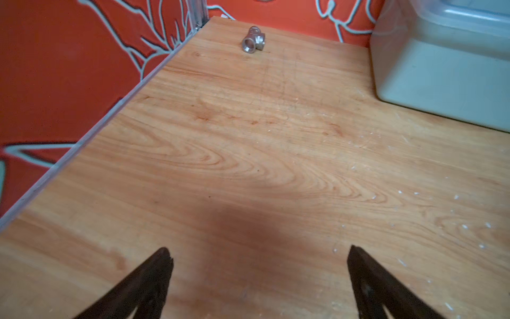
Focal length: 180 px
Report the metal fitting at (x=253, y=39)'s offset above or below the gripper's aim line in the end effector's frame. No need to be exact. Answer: up 5 inches
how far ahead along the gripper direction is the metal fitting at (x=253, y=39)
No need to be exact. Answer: 12 inches
